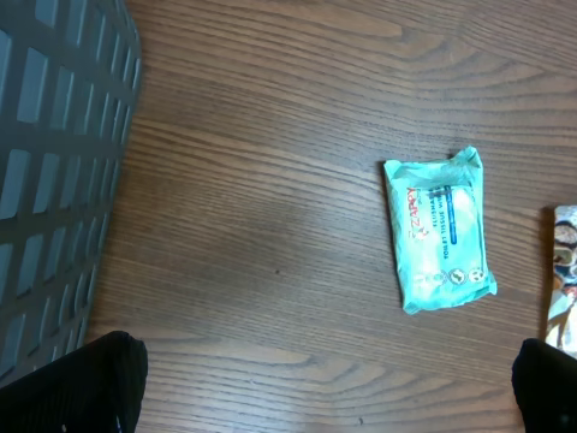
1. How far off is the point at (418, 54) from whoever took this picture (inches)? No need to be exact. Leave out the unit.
12
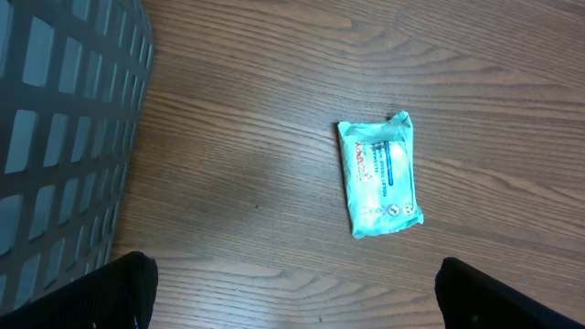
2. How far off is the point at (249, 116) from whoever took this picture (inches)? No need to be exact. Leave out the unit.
12
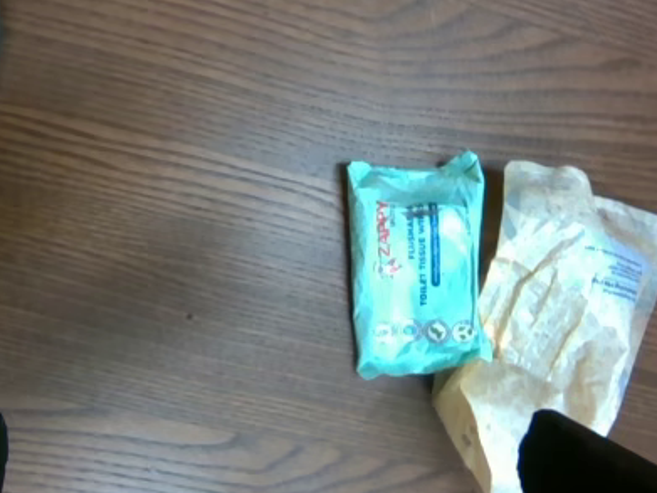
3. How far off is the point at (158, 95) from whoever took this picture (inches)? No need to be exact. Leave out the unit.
12
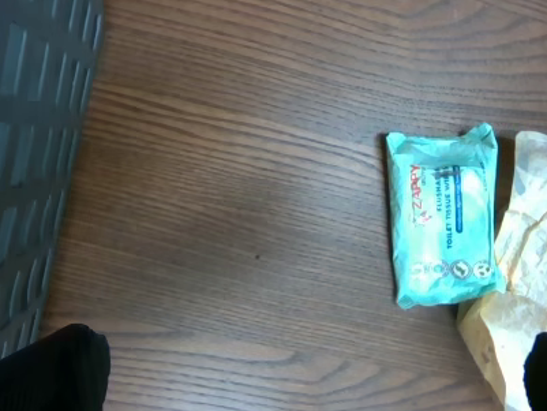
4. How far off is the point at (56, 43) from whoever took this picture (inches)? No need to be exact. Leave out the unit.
9
